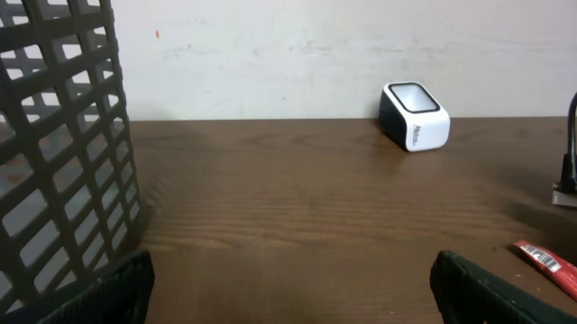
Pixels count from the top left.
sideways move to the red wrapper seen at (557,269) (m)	right 0.264
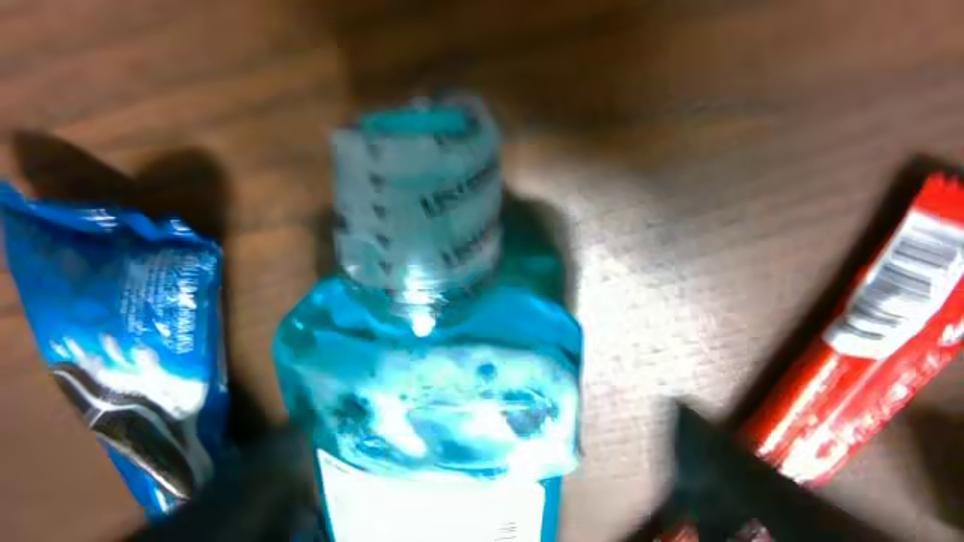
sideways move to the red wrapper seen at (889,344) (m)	right 0.092
